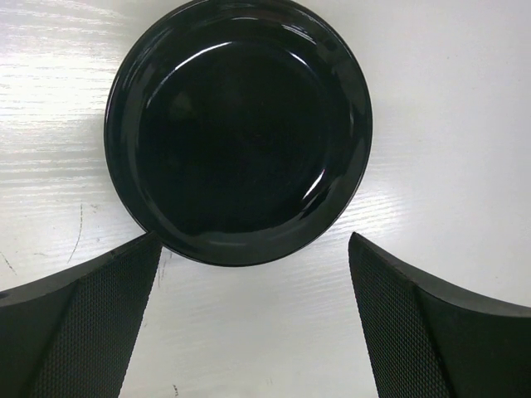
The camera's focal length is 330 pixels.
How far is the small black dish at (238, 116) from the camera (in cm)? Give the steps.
True size ≈ 14.8 cm
Edges: (104, 133), (371, 133)
Size in the image = 371 - 104 = 267 px
Distance from the camera = focal length * true size / size in the image = 330 * 14.8 / 267 = 18.3 cm
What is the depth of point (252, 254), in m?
0.203
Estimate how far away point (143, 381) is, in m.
0.235
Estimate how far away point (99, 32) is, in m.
0.155
